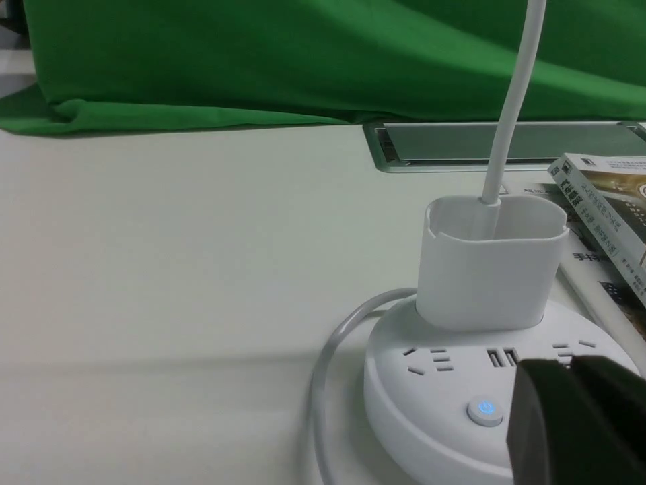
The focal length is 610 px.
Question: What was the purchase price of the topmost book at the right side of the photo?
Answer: The price of the book cannot be determined from the photo.

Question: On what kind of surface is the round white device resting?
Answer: A white tabletop

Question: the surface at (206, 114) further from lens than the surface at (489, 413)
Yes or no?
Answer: Yes

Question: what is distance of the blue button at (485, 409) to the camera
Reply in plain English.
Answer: Maybe 265 millimeters.

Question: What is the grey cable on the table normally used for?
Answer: Carrying electrical power

